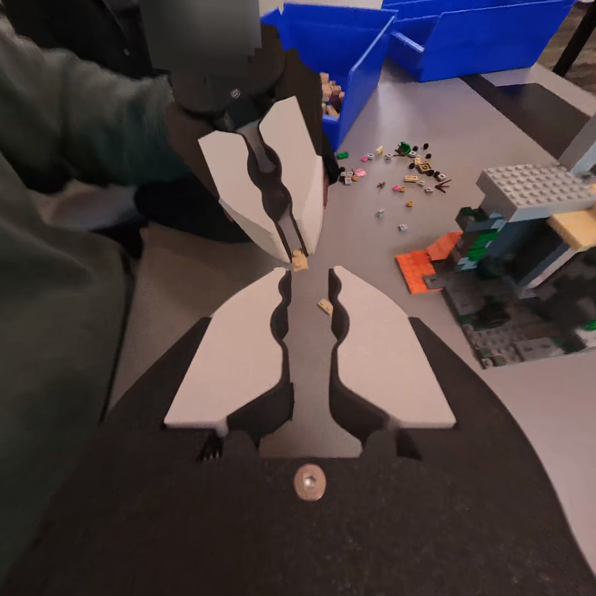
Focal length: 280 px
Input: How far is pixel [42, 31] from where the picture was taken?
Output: ~83.8 cm
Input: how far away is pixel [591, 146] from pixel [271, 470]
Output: ~29.2 cm
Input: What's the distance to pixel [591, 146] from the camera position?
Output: ~18.6 cm
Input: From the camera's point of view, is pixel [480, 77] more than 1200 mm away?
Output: nope
